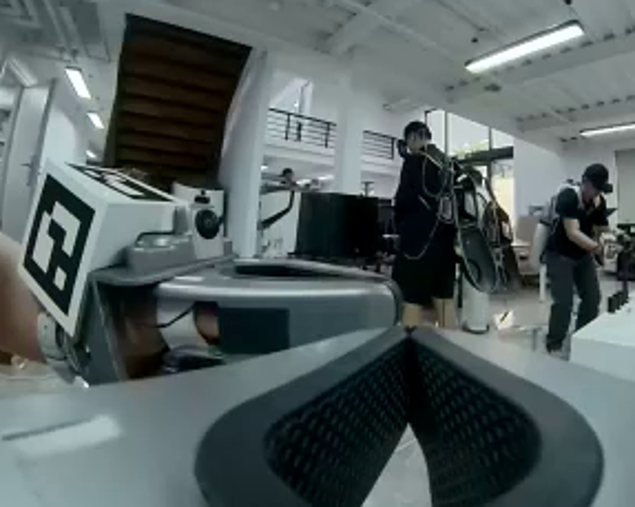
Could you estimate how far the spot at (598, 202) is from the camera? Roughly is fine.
6 feet.
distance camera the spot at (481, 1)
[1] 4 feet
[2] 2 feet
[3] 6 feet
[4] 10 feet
3
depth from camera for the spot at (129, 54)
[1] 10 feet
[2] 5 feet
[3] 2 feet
1
